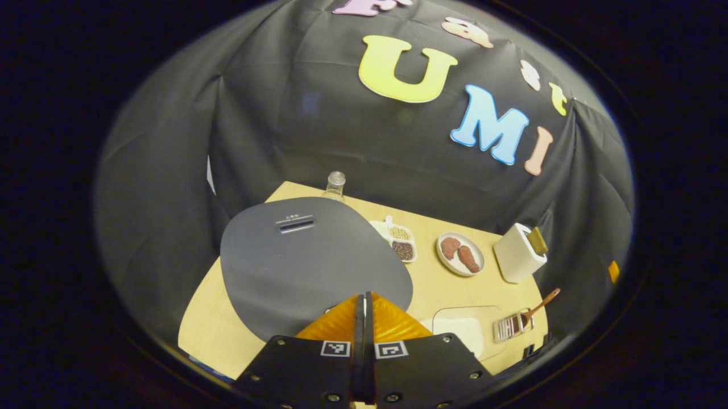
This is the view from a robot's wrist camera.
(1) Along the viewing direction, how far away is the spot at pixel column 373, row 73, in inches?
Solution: The spot at pixel column 373, row 73 sits about 17.7 inches away.
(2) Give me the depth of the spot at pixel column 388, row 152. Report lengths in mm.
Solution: Somewhere near 634 millimetres.
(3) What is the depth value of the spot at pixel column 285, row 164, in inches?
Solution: Roughly 26.0 inches from the viewpoint.
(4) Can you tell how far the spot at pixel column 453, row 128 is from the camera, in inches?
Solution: I'd estimate 22.2 inches.
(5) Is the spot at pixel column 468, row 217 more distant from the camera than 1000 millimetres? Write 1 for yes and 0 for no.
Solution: 0
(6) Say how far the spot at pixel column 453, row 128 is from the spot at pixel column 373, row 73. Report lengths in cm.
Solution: approx 36.8 centimetres
